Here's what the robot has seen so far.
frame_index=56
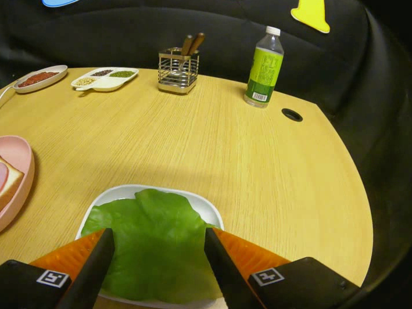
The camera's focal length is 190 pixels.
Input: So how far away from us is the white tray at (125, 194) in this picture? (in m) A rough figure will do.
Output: The depth is 0.18 m.
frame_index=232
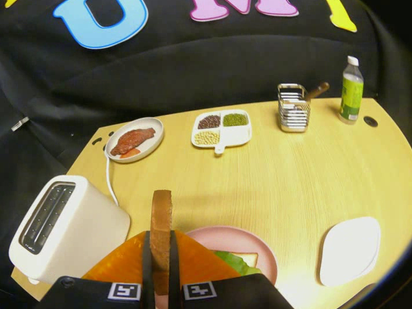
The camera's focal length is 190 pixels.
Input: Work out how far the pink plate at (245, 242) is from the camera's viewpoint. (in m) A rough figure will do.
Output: It's roughly 0.27 m from the lens.
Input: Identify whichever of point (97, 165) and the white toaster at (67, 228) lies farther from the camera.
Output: Point (97, 165) is further away.
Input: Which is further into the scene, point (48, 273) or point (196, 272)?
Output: Point (48, 273) lies farther out.
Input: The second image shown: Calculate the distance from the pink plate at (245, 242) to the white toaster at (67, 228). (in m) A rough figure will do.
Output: ~0.25 m
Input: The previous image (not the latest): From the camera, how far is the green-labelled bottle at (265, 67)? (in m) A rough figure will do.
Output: It's 0.35 m away.
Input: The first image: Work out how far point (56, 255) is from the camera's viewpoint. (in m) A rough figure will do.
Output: 0.07 m from the camera.
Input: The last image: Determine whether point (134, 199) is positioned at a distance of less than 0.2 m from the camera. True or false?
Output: false
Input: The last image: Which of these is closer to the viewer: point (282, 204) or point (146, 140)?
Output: Pretty sure it's point (282, 204).
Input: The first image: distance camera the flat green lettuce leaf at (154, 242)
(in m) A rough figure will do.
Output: 0.14 m or so.
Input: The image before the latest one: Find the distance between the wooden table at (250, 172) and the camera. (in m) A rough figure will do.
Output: The wooden table at (250, 172) sits about 0.26 m away.
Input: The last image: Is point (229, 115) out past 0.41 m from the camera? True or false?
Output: true
